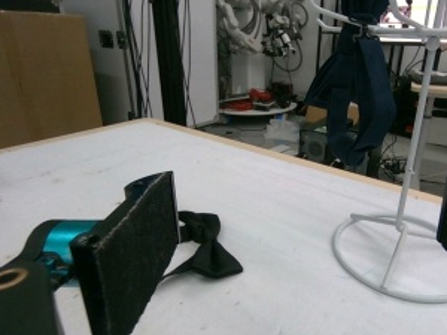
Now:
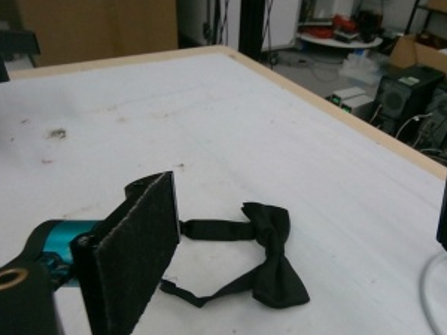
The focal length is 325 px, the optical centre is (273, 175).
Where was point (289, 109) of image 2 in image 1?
[212, 151]
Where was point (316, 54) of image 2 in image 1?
[241, 124]
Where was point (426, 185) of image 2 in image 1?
[332, 182]
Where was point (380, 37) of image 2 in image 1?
[294, 102]
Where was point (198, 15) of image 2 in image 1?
[122, 107]
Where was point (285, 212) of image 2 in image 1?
[215, 216]
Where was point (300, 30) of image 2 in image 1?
[221, 106]
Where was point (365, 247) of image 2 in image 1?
[286, 229]
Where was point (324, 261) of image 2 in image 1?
[252, 244]
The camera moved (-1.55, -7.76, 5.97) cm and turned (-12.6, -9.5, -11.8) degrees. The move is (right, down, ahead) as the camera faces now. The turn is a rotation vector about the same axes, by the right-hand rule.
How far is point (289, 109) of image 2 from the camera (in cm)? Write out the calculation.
Same point in image 1: (212, 151)
Lens distortion: small
Corrected for the turn = (212, 151) rotated by (12.6, 9.5, 11.8) degrees = (279, 71)
Parallax in y = 71 - 109 = -38 px
Pixels from centre = 71 - 175 = -104 px
Depth = (focal length * move down - pixels from centre * move ahead) / parallax = (325 * (-7.76) - (-104) * 5.97) / (-38) = (-2522 - (-620.88)) / (-38) = -1901.12 / (-38) = 50.0 cm
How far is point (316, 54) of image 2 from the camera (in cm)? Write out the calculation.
Same point in image 1: (241, 124)
Lens distortion: small
Corrected for the turn = (241, 124) rotated by (12.6, 9.5, 11.8) degrees = (314, 47)
Parallax in y = 47 - 54 = -7 px, too small to triangulate
Depth by eye ≈ 279.5 cm
